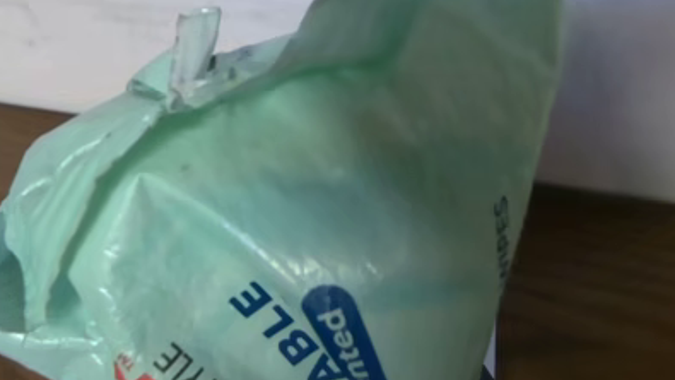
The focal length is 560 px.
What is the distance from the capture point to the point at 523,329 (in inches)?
9.06

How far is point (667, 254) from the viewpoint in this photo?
0.236m

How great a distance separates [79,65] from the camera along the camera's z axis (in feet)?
0.875

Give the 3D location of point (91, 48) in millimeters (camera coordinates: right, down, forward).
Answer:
(-111, -64, 252)

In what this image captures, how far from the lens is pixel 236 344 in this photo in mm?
57

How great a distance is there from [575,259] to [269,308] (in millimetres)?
216

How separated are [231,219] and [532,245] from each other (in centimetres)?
21.5

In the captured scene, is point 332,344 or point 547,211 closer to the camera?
point 332,344

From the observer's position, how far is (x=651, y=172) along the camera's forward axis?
9.05 inches

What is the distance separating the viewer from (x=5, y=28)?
0.255 metres

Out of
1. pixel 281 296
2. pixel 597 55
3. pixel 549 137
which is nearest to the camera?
pixel 281 296

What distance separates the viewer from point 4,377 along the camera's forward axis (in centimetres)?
24.8

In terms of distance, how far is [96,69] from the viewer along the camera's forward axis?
0.266 m

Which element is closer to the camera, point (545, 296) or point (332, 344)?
point (332, 344)

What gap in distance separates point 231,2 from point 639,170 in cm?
18.0

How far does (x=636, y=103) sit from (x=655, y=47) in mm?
29

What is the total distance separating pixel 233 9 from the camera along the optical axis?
0.668 feet

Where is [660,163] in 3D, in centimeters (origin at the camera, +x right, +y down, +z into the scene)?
(13.3, -1.1, 22.3)

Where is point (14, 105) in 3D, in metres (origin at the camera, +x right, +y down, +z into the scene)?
(-0.185, -0.049, 0.321)

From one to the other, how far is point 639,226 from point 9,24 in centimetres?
29.8

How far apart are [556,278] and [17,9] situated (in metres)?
0.260

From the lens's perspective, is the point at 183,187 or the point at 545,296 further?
the point at 545,296

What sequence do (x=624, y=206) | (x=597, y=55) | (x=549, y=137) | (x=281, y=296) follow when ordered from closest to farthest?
(x=281, y=296)
(x=597, y=55)
(x=549, y=137)
(x=624, y=206)
